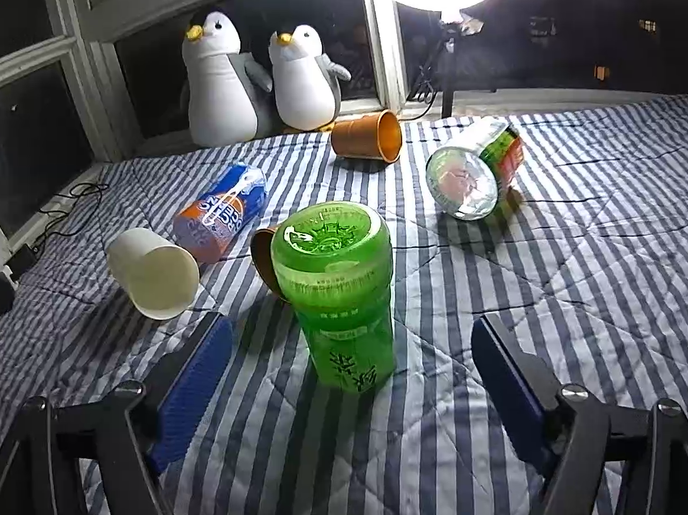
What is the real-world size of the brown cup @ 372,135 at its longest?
I'd say 0.100 m.
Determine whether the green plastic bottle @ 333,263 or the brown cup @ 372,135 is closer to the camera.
The green plastic bottle is nearer.
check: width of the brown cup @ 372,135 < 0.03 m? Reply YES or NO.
NO
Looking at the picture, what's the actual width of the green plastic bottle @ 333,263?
Approximately 0.054 m.
